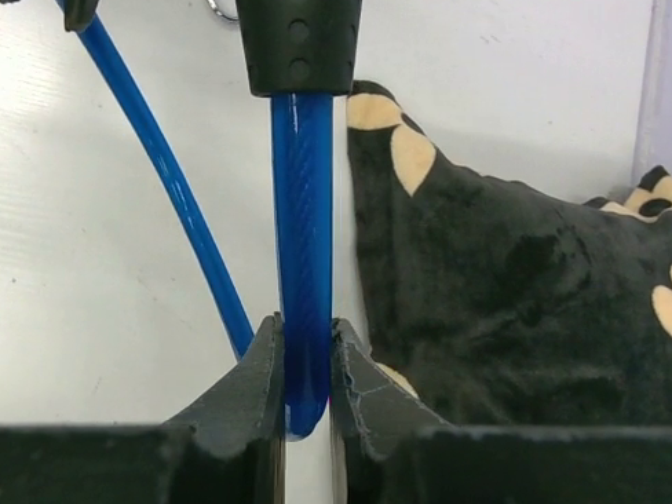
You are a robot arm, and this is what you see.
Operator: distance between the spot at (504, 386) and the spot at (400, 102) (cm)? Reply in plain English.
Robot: About 28.1 centimetres.
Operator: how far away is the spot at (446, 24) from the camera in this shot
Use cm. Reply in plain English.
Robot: Close to 54.3 centimetres.
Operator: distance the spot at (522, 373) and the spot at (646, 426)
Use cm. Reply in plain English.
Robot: The distance is about 8.8 centimetres.
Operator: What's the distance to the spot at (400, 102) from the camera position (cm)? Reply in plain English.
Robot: Looks like 51.7 centimetres.
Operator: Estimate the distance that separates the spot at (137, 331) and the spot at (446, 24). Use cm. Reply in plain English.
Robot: My estimate is 41.3 centimetres.
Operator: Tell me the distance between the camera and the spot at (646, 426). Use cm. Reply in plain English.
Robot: It's 36.3 centimetres away.
